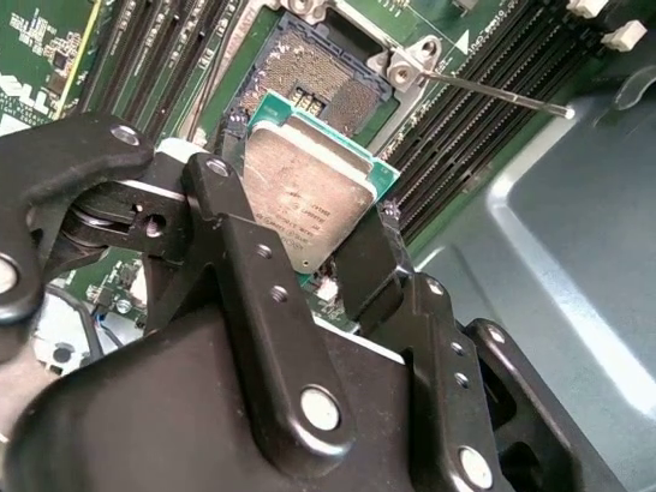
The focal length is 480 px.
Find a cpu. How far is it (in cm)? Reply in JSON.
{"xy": [310, 193], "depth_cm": 14.6}
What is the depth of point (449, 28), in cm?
17.3
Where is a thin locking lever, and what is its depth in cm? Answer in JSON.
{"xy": [494, 91], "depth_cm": 14.3}
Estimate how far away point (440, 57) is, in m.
0.180
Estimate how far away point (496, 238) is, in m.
0.198
